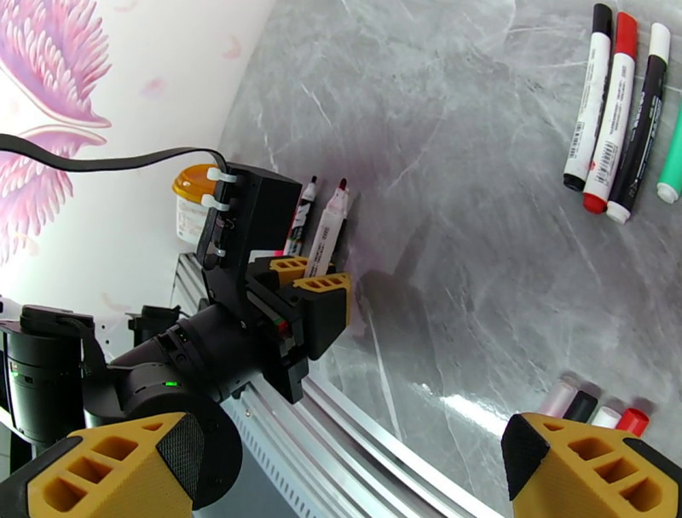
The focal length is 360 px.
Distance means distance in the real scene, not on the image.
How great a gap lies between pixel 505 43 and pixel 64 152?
2.420 feet

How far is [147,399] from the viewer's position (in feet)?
0.424

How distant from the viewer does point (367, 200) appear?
0.312 meters

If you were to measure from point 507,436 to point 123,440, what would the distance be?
0.348 feet

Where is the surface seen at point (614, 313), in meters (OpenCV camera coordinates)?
(0.144, 0.028, 0.154)

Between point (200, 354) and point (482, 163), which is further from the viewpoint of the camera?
point (482, 163)

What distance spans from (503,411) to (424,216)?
0.149 metres

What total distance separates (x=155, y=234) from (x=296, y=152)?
44.3cm

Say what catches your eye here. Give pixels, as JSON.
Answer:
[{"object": "orange-lidded container", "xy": [198, 199]}]

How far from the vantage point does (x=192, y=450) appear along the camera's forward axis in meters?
0.085

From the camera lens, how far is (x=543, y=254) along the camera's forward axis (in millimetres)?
192

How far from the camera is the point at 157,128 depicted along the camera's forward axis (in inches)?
23.86

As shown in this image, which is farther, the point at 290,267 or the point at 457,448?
the point at 290,267

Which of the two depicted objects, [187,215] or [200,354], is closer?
[200,354]

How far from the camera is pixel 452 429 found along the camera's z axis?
0.219 m

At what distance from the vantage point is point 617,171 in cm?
15.1

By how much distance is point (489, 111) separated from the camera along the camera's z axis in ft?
0.749

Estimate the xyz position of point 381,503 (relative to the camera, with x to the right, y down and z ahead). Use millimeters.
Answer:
(25, 204, 250)
